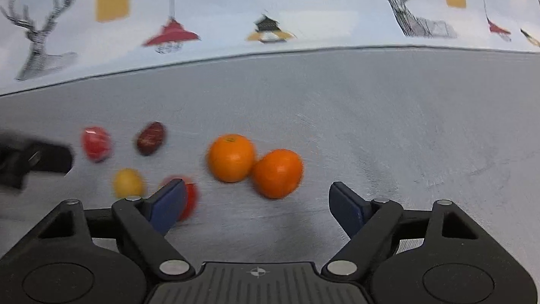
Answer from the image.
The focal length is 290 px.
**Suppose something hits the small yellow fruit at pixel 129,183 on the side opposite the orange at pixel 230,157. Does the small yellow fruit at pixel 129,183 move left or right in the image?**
Right.

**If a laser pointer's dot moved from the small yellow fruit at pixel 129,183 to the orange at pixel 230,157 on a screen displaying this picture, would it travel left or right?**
Right.

